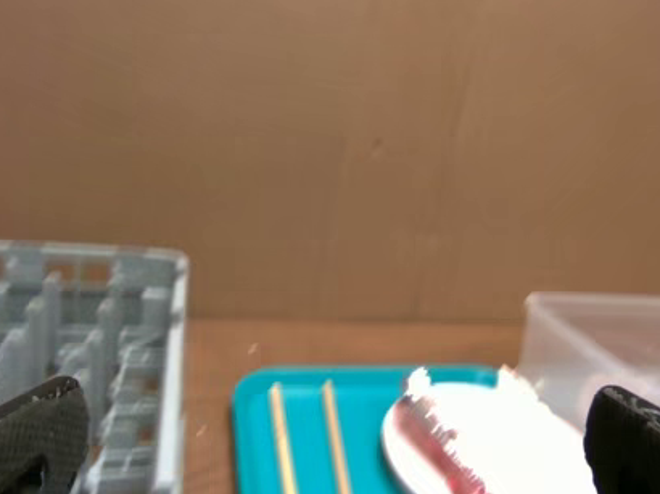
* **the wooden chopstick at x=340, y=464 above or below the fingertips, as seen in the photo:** below
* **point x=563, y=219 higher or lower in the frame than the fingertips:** higher
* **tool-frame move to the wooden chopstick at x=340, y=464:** 1 mm to the right, 280 mm down, 214 mm forward
